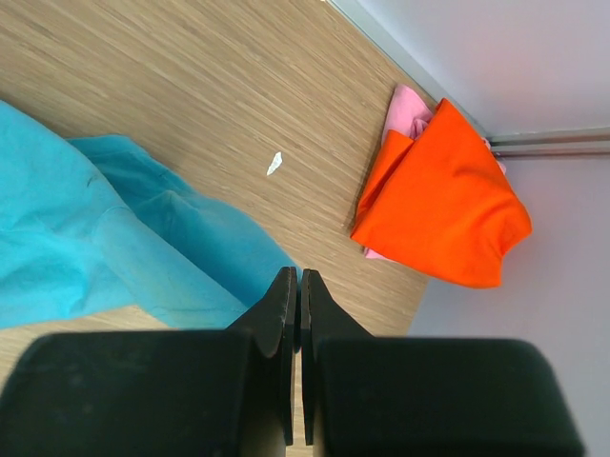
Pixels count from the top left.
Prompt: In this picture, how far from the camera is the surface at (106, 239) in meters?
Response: Around 0.232 m.

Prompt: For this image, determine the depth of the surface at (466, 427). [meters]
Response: Around 0.030 m.

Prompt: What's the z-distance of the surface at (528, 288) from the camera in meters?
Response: Around 0.485 m.

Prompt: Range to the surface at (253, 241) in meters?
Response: Around 0.235 m.

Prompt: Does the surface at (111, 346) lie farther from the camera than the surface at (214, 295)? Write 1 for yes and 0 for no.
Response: 0

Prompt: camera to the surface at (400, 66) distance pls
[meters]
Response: Around 0.497 m.

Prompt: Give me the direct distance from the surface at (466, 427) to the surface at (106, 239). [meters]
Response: Around 0.245 m.

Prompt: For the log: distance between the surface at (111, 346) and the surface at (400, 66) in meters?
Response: Around 0.536 m.

